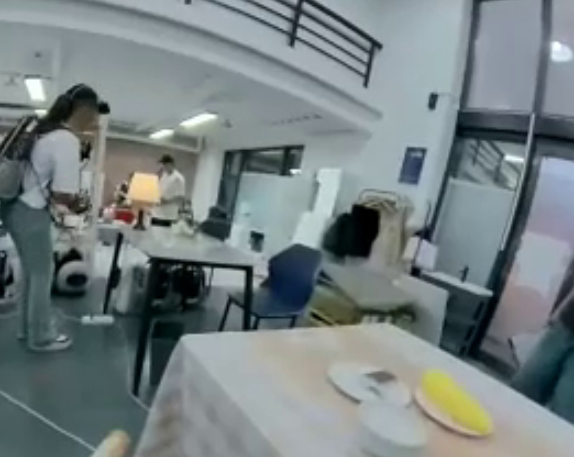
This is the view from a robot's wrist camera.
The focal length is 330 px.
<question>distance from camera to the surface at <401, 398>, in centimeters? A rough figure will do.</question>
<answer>52</answer>
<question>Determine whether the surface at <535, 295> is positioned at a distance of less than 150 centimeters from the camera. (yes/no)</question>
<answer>No</answer>
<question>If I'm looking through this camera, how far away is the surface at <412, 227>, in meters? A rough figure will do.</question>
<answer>3.79</answer>
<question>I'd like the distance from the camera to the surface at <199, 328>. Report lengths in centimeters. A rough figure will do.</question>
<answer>239</answer>
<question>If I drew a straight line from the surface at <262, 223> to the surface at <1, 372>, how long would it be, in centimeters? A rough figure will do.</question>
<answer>492</answer>
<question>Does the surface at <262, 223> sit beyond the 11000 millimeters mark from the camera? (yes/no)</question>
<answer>No</answer>
